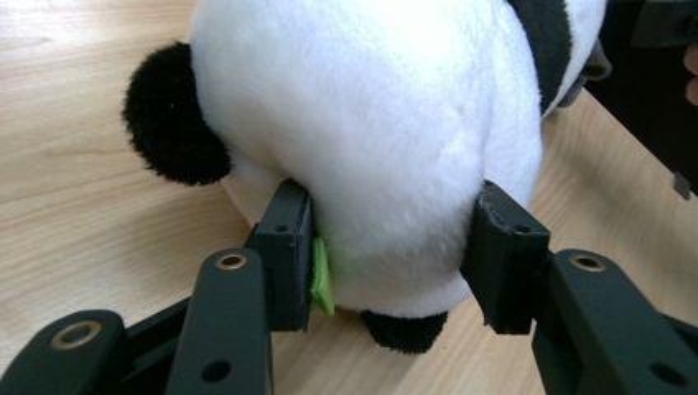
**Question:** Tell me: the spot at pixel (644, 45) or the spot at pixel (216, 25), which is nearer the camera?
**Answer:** spot at pixel (216, 25)

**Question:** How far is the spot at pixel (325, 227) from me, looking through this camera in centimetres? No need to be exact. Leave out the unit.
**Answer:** 9

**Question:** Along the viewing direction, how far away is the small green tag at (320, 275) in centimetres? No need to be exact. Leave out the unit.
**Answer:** 8

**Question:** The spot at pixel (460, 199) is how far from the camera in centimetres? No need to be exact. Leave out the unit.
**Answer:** 9

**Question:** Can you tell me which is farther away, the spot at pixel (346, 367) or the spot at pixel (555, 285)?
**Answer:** spot at pixel (346, 367)

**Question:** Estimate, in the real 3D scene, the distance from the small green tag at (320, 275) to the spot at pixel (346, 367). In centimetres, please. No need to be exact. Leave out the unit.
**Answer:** 7

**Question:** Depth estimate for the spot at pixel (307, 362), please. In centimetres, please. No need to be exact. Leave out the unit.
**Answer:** 13

